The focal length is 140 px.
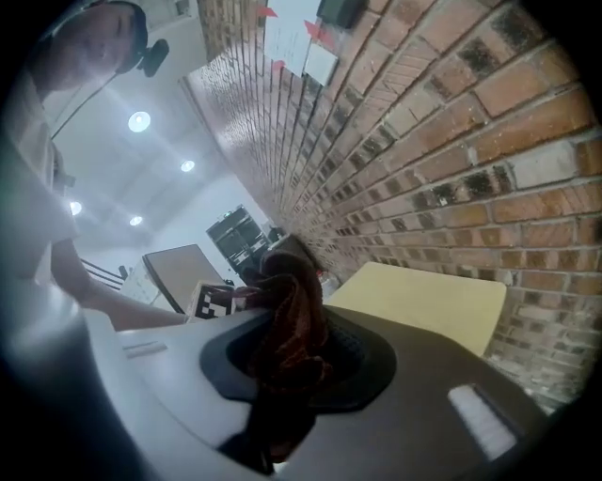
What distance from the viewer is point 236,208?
17.503ft

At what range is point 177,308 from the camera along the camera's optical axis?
3.362 ft

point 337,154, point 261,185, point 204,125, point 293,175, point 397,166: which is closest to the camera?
point 397,166

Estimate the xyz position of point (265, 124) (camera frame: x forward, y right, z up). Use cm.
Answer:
(67.0, -20.0, 62.3)

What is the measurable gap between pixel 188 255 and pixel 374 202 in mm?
2209

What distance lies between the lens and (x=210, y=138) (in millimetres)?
4035

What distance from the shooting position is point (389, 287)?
46.9 centimetres

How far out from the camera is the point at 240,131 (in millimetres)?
1106

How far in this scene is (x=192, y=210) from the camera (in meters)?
4.852

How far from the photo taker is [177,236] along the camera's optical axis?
15.595 ft

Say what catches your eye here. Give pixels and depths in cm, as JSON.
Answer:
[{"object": "cloth", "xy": [283, 318], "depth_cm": 8.0}]

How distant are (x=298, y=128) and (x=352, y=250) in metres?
0.716

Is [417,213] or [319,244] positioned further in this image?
[319,244]

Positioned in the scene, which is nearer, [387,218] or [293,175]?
[387,218]

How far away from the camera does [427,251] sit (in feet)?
1.165

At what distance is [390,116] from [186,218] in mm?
6670

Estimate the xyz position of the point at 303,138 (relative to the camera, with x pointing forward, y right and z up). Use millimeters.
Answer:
(520, 8, 398)

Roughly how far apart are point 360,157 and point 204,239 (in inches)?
246.93
